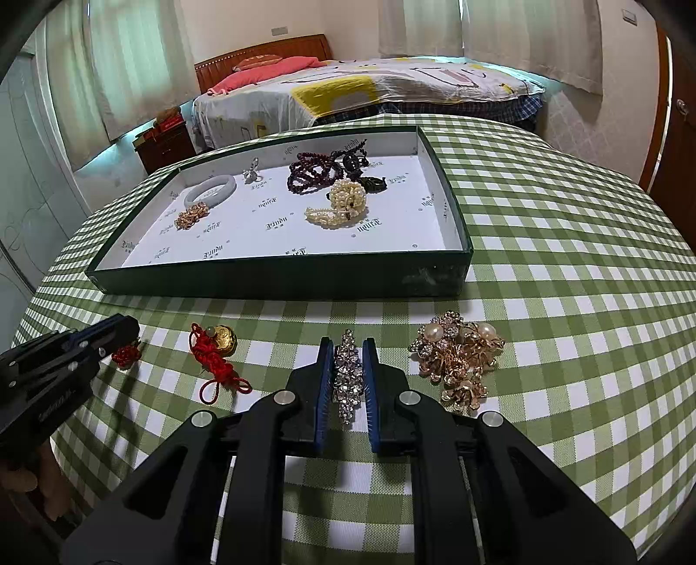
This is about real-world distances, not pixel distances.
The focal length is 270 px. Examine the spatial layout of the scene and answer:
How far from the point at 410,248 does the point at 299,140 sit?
20.2 centimetres

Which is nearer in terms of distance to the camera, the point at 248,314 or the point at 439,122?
the point at 248,314

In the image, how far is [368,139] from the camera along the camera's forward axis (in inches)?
10.64

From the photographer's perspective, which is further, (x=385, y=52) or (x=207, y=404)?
(x=385, y=52)

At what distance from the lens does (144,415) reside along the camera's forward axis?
0.11 m

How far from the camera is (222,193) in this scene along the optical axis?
10.33 inches

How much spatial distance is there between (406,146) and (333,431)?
282 millimetres

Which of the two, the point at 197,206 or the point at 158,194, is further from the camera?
the point at 158,194

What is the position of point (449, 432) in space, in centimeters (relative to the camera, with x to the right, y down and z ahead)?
(2.8, 4.2, 6.1)

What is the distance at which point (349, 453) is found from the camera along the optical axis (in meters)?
0.10

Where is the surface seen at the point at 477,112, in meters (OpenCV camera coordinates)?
(0.486, -0.627, 0.774)

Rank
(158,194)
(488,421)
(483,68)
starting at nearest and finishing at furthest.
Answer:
(488,421), (158,194), (483,68)

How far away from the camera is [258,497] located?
41 millimetres

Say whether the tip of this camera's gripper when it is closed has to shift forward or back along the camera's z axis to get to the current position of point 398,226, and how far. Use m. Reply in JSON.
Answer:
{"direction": "forward", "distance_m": 0.063}

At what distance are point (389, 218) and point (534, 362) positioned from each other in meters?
0.14

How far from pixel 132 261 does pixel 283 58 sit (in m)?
2.71

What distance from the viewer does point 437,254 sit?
12.1 cm

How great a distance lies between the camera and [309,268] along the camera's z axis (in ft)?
0.45

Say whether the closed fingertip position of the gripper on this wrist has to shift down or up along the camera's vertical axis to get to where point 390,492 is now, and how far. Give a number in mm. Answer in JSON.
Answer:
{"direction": "down", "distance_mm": 51}

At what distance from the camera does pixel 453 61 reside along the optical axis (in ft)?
3.94

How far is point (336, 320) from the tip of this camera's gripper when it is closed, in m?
0.02

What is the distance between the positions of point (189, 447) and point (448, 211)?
0.18m

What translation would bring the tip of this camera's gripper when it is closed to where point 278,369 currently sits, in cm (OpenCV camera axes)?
(-3.7, 1.0, 0.1)

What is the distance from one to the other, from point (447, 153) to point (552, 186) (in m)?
0.13

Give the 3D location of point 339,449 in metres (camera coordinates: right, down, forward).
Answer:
(-0.004, 0.074, 0.100)

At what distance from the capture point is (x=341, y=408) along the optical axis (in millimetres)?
109

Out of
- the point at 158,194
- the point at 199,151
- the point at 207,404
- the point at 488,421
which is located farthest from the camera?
the point at 199,151
